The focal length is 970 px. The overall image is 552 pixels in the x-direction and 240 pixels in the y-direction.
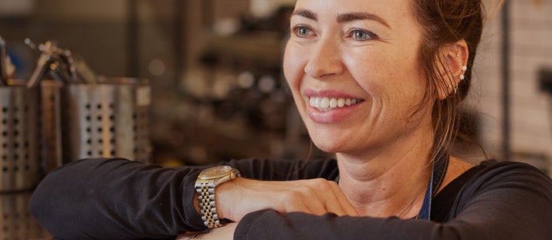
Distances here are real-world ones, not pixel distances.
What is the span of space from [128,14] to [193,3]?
641 millimetres

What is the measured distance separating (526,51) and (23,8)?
4281mm

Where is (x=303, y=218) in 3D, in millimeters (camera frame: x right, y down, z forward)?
(33, 116, 1143)

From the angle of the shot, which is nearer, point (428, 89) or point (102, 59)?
point (428, 89)

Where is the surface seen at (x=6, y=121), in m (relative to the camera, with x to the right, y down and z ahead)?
(-0.51, 0.00, 1.83)

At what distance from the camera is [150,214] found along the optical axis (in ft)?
4.38

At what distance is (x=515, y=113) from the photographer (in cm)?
442

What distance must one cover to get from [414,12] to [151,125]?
542cm

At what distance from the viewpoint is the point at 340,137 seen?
1391mm

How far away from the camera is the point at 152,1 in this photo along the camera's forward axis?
7780 millimetres

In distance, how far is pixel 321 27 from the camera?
1.37 metres

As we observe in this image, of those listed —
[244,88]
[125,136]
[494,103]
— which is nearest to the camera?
[125,136]

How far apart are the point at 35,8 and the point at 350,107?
6.45 metres

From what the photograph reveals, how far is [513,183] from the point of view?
1.28 metres

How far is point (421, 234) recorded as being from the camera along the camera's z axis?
3.49 feet

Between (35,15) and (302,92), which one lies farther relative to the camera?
(35,15)

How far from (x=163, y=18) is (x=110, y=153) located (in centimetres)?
603

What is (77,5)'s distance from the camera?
24.9ft

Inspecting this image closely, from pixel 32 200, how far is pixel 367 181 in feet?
1.73

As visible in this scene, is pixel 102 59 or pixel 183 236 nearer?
pixel 183 236

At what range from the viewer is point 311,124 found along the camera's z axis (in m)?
1.40

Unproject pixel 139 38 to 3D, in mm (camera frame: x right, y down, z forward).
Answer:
(-1109, -664, 7830)

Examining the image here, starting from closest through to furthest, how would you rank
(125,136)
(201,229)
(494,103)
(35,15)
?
1. (201,229)
2. (125,136)
3. (494,103)
4. (35,15)
